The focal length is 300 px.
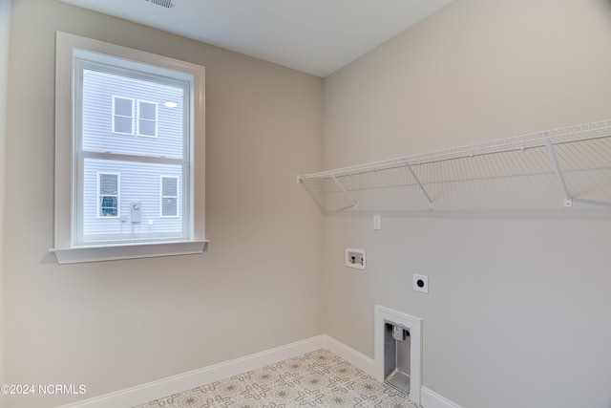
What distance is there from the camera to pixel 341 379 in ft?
7.66

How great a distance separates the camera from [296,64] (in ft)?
8.77

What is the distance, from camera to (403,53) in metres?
2.18

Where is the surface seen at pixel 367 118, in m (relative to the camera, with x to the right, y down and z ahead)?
(0.51, -0.70, 2.47)

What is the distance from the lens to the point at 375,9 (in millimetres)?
1926

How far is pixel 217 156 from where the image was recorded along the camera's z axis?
2350 millimetres

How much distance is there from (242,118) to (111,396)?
214cm

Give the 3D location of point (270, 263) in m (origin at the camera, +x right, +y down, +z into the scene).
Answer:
(-0.30, 0.52, 2.62)

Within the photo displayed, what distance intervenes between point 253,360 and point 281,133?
1.95 metres

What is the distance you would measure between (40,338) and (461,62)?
9.85 ft

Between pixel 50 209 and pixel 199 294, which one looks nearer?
pixel 50 209

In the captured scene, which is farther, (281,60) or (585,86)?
(281,60)

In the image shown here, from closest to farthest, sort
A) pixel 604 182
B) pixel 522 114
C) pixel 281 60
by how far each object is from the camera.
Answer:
pixel 604 182, pixel 522 114, pixel 281 60

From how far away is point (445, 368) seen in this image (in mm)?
1893

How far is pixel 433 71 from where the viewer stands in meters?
1.98

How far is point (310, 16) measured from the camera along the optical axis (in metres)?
2.01

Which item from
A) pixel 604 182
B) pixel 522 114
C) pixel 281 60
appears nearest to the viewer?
pixel 604 182

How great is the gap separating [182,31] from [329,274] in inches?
91.3

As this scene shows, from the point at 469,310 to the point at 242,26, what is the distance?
93.1 inches

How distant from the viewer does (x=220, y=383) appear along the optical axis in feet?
7.51

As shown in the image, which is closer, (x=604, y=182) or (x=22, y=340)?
(x=604, y=182)

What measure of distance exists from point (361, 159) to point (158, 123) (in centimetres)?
161

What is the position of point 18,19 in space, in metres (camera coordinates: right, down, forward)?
(-1.65, -1.06, 1.73)
